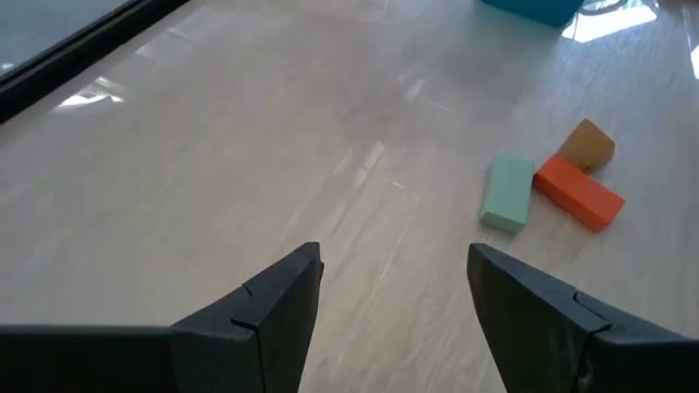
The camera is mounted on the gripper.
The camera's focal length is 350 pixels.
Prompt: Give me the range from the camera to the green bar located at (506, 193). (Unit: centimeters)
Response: ~25.5 centimeters

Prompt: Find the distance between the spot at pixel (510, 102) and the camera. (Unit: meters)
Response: ~0.328 meters

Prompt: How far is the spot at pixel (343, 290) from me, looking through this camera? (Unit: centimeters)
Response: ~22.8 centimeters

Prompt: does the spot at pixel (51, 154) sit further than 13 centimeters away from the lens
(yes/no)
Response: yes

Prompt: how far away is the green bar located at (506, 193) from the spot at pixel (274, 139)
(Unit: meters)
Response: ~0.185 meters

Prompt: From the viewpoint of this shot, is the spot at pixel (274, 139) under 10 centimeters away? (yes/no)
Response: no

